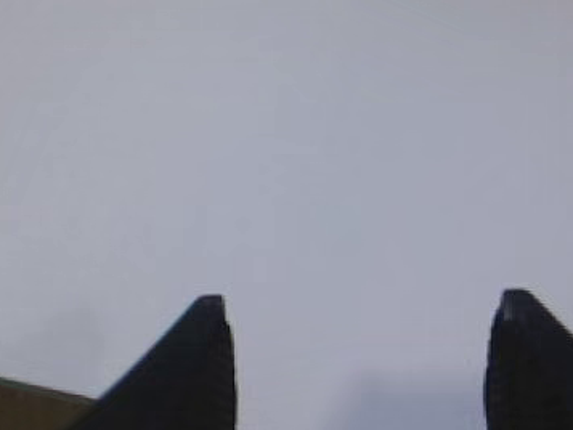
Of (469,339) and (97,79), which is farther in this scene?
(97,79)

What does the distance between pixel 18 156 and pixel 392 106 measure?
0.620 ft

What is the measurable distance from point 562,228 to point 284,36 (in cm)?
18.2

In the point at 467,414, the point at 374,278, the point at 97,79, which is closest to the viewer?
the point at 467,414

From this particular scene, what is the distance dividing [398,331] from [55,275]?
157 millimetres

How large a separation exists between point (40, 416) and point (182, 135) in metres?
0.143

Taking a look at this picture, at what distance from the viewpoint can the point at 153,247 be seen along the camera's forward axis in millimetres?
375

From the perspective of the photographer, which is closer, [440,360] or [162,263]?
[440,360]

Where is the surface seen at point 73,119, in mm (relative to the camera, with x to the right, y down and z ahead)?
(-109, -50, 417)

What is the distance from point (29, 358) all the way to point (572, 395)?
1.007ft

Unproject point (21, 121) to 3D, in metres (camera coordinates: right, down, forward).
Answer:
(-0.135, -0.049, 0.420)

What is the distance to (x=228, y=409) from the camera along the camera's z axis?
0.117m

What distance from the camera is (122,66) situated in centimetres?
43.1

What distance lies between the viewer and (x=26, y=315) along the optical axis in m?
0.366

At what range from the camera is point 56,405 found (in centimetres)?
34.9

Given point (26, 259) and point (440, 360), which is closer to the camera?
point (440, 360)

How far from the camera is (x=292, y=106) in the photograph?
1.328 feet

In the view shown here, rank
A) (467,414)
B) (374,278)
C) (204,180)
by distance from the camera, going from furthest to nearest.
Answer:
1. (204,180)
2. (374,278)
3. (467,414)

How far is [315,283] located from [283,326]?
2.4 centimetres

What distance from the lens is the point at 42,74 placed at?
0.434 meters

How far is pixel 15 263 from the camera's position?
37.9 centimetres

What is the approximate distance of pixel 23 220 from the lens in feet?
1.281

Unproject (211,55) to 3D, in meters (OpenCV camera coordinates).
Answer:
(-0.041, -0.087, 0.428)
